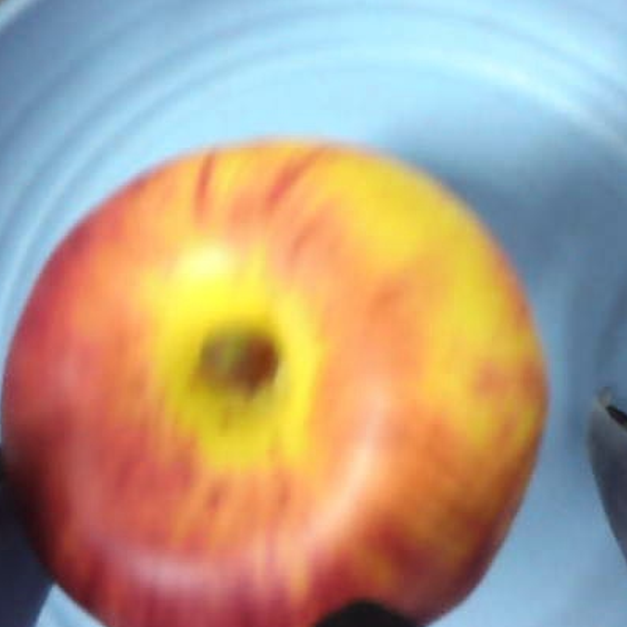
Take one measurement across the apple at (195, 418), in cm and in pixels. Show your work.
Real size ≈ 6.4 cm
Edges: (7, 470), (535, 327)
Apparent size = √((535 - 7)² + (470 - 327)²) = 547 px
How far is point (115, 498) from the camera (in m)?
0.075
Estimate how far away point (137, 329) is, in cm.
7.6
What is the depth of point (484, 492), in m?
0.076
